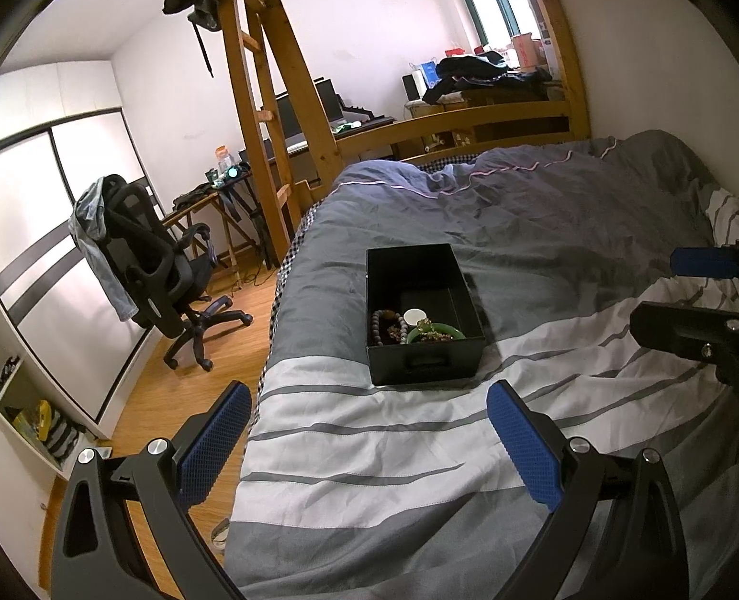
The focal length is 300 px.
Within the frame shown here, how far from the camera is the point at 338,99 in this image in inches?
69.05

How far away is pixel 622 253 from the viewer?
1.133 feet

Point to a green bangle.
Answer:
(440, 329)

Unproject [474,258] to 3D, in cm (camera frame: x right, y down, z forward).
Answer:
(16.2, -6.5, 43.7)

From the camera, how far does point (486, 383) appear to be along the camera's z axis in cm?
27.9

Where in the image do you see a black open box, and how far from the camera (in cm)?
[424,362], 28.8 cm

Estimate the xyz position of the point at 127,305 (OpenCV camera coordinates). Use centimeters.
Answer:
(-107.2, 1.9, 98.4)

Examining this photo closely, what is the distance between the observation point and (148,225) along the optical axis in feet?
3.368

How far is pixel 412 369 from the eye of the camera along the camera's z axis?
295mm

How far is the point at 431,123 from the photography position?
90.9 centimetres

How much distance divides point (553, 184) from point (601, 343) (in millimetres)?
477

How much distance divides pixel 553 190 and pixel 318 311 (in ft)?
1.898

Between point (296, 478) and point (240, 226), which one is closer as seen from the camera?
point (296, 478)

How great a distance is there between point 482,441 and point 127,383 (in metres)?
2.088

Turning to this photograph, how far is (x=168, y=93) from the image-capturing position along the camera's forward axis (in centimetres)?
155.3

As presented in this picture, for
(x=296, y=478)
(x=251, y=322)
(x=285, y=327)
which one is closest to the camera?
(x=296, y=478)

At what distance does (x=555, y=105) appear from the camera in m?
0.839

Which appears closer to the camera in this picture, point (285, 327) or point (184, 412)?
point (285, 327)

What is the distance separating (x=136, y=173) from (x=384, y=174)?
2456 millimetres

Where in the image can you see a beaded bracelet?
[384, 325]

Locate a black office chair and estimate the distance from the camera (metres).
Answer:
[149, 283], 1.073 metres
